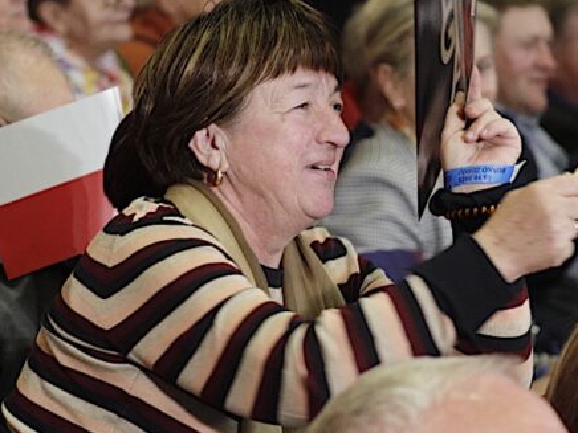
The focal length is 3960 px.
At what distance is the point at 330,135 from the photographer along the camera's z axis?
4.02 metres

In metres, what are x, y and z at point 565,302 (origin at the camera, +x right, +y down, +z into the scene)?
(0.50, 0.16, 7.16)

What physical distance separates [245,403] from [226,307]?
0.09 m

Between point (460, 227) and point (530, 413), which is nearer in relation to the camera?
point (530, 413)

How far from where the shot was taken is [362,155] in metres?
6.37

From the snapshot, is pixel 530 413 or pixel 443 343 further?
pixel 443 343

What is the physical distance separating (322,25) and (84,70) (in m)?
4.18

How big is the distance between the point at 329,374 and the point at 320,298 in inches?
22.7

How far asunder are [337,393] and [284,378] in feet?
0.92

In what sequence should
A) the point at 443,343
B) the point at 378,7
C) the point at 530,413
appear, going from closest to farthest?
the point at 530,413, the point at 443,343, the point at 378,7

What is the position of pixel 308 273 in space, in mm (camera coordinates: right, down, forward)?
(20, 60, 4153)

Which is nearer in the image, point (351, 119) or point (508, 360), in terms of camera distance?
point (508, 360)

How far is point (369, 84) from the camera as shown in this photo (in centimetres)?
673

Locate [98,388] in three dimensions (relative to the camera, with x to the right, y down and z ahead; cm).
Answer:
(-18, 17, 382)

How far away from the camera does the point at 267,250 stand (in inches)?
161

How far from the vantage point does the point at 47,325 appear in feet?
12.9

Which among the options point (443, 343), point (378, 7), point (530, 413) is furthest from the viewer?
point (378, 7)

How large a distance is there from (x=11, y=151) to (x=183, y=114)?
108 cm

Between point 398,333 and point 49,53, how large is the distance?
2.06 m

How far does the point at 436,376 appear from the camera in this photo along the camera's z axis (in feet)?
9.81

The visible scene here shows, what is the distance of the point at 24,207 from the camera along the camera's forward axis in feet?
16.6

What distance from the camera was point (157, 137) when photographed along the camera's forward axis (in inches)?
161

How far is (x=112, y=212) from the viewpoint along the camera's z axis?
5.41 m
